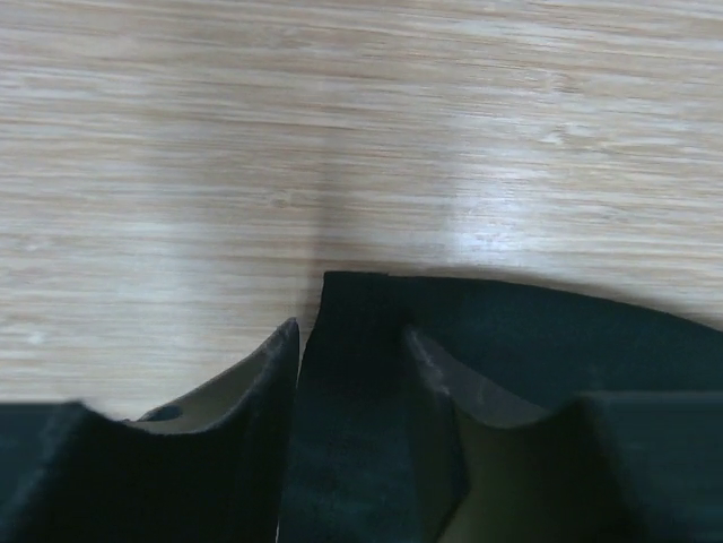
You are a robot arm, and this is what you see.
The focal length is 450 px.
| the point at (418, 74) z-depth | 13.0 cm |
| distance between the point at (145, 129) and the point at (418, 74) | 8.2 cm |
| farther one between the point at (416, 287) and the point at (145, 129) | the point at (416, 287) |
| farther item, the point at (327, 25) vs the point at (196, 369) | the point at (196, 369) |
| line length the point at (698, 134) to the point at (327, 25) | 12.4 cm |
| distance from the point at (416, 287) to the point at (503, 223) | 3.6 cm |
